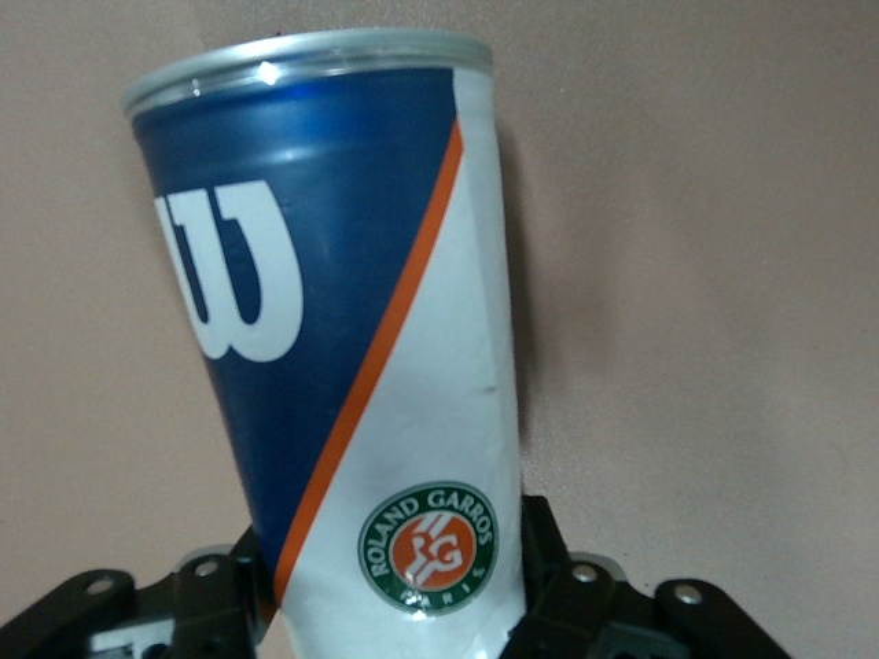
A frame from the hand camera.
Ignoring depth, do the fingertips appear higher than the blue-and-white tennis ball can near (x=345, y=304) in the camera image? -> no
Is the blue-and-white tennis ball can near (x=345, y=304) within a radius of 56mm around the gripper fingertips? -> no
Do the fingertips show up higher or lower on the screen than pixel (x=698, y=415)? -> lower
